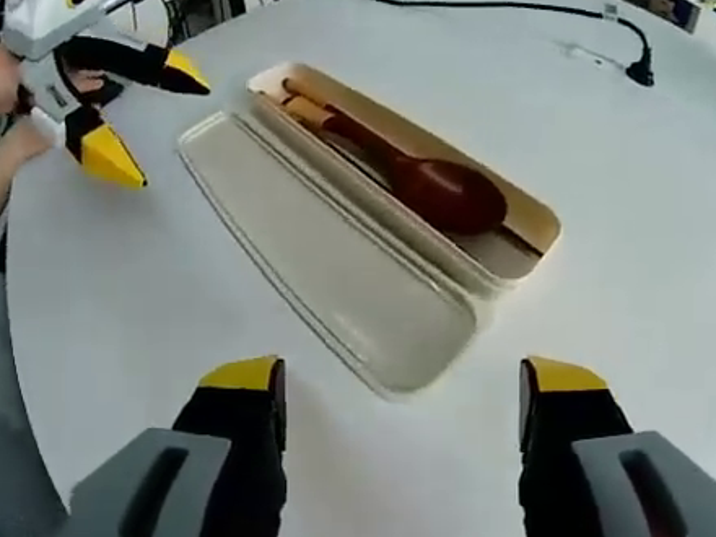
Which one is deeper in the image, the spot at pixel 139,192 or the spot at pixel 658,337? spot at pixel 139,192
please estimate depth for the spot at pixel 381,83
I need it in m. 0.257
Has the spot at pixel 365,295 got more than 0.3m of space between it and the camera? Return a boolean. False
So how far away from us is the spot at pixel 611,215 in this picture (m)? 0.171
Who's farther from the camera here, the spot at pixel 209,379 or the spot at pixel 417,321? spot at pixel 417,321
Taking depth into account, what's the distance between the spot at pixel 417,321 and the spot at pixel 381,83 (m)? 0.206
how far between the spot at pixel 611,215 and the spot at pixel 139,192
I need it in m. 0.329
